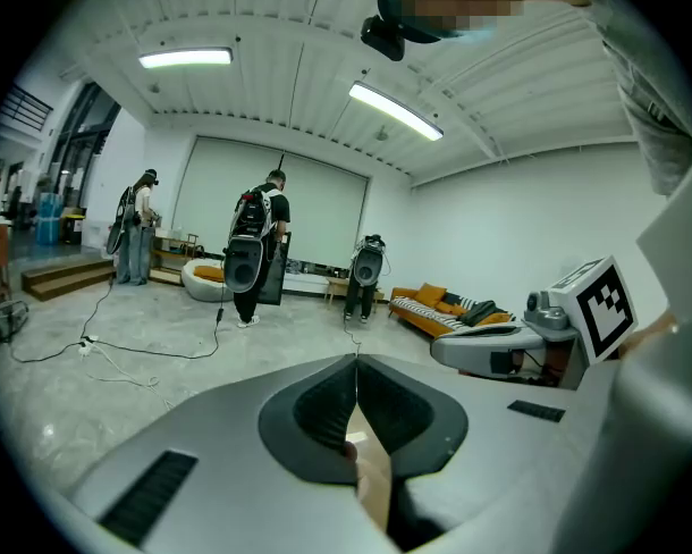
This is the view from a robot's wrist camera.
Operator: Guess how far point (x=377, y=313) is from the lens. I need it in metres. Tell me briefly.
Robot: The z-distance from the camera to point (x=377, y=313) is 3.100 metres.
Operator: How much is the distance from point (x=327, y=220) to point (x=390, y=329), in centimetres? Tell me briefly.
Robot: From point (x=327, y=220) to point (x=390, y=329) it is 243.3 centimetres.
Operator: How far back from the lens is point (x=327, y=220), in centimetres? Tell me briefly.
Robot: Point (x=327, y=220) appears at a camera distance of 342.6 centimetres.
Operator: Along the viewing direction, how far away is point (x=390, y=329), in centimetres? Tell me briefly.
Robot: From the lens, point (x=390, y=329) is about 242.8 centimetres away.
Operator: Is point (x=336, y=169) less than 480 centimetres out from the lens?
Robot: Yep.
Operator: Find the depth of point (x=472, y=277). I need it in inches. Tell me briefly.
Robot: From the lens, point (x=472, y=277) is about 89.3 inches away.
